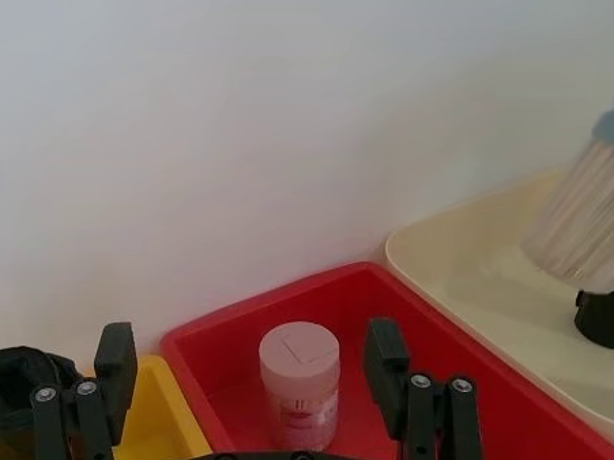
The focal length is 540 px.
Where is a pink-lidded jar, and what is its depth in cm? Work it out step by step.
Location: (300, 380)
Edge pixels: (264, 385), (339, 385)
Size in pixels = 339 - 264 = 75 px
Real size: about 4.7 cm
Distance = focal length * real size / size in pixels = 540 * 4.7 / 75 = 33.8 cm
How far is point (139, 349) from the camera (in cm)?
37.4
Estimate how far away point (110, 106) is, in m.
0.286
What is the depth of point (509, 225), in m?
0.504
